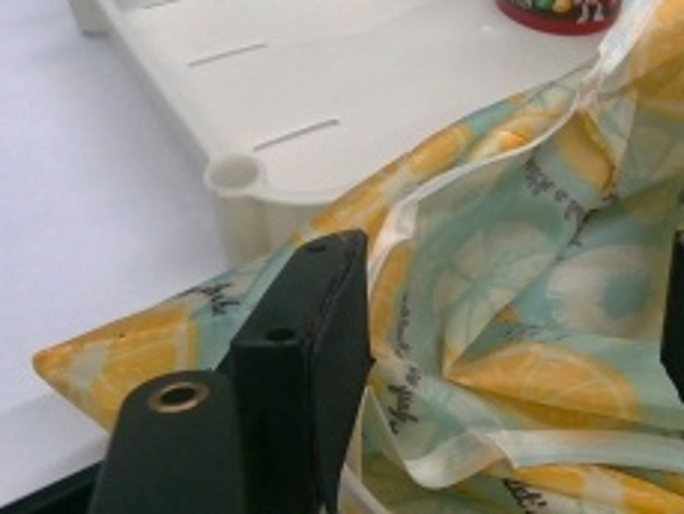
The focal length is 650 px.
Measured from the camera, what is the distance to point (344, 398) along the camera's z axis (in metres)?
0.083

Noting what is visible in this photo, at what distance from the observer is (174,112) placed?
207mm

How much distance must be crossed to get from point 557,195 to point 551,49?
0.165 meters

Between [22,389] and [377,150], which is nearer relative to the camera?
[22,389]

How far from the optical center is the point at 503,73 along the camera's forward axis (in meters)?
0.281

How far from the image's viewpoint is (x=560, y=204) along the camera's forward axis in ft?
0.523

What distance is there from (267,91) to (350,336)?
0.204 metres

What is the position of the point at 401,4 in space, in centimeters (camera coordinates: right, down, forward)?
(3.0, -12.6, 32.2)

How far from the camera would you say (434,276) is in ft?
0.494

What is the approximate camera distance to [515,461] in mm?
133

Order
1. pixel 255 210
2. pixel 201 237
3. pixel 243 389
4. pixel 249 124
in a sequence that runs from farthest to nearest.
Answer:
pixel 249 124
pixel 201 237
pixel 255 210
pixel 243 389

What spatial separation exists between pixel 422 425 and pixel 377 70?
19.2 centimetres

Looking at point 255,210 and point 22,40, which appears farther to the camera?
point 22,40

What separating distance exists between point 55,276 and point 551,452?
155mm

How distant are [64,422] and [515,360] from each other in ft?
0.381

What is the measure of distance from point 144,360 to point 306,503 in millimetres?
80

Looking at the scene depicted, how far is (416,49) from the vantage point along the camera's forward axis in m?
0.294

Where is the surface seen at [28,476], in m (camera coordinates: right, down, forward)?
(-0.074, 0.053, 0.171)

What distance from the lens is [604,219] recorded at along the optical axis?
21.1cm

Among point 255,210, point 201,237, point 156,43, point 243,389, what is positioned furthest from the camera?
point 156,43

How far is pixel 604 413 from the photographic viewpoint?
0.133 m

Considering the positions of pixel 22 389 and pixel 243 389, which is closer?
pixel 243 389

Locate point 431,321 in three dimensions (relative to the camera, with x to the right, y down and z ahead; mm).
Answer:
(21, 15, 150)
